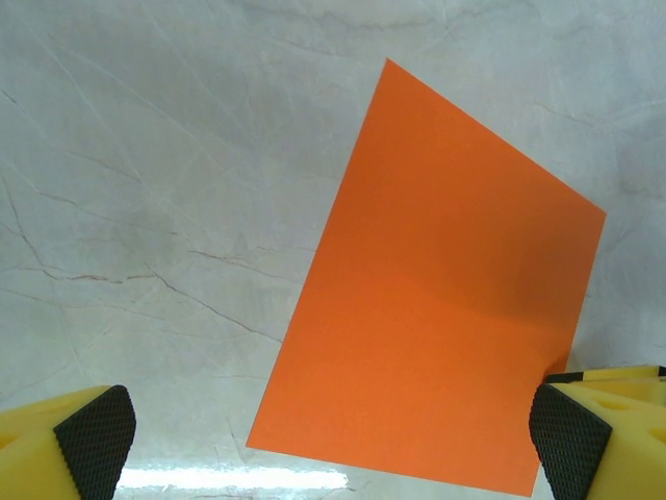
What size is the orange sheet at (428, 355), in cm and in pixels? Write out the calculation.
Real size ≈ 18.9 cm
Endpoints: (387, 470), (506, 144)
Size in pixels = √((506 - 387)² + (470 - 144)²) = 347 px
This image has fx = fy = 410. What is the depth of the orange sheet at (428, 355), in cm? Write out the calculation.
Depth = focal length · real size / size in pixels = 410 · 18.9 / 347 = 22.3 cm
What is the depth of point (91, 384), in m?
0.148
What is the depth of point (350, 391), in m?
0.194
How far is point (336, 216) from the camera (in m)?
0.188
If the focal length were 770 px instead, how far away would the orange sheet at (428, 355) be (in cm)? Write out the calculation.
Depth = focal length · real size / size in pixels = 770 · 18.9 / 347 = 41.9 cm
